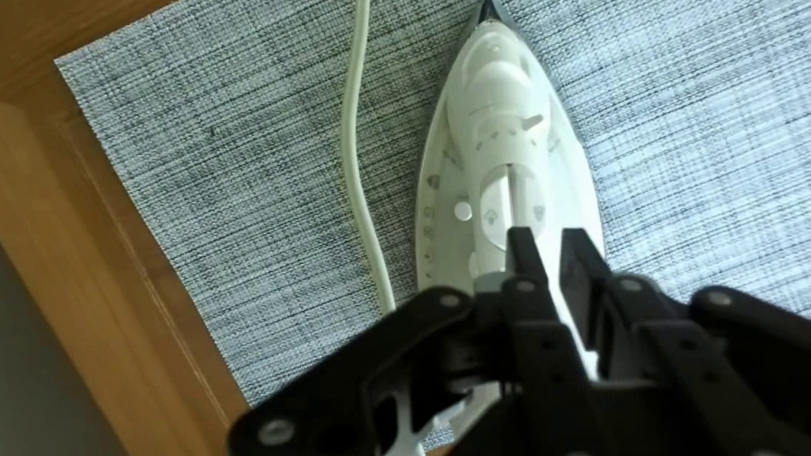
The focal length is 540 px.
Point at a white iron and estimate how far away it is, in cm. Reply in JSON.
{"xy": [505, 173], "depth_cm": 21.5}
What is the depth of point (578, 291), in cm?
14.8
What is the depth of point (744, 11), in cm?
31.1
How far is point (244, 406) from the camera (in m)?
0.383
